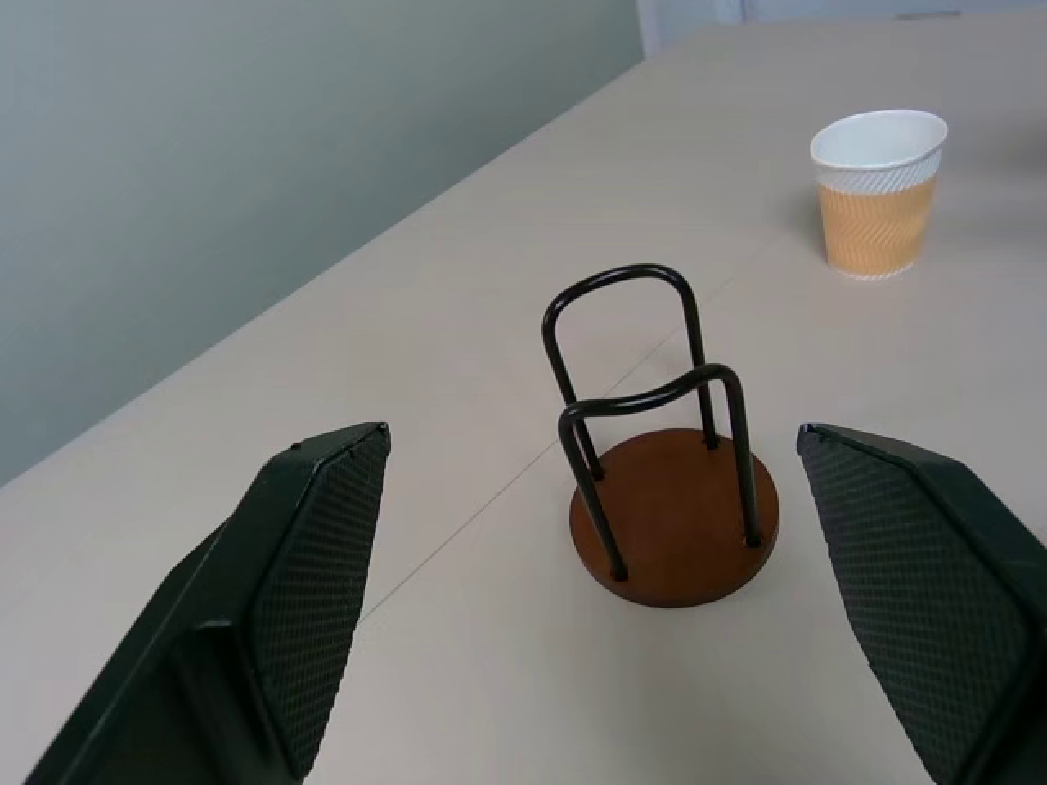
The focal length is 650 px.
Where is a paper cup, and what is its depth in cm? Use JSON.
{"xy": [889, 221], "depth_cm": 37.7}
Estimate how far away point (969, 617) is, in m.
0.064
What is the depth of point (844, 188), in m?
0.372
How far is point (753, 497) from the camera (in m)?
0.268
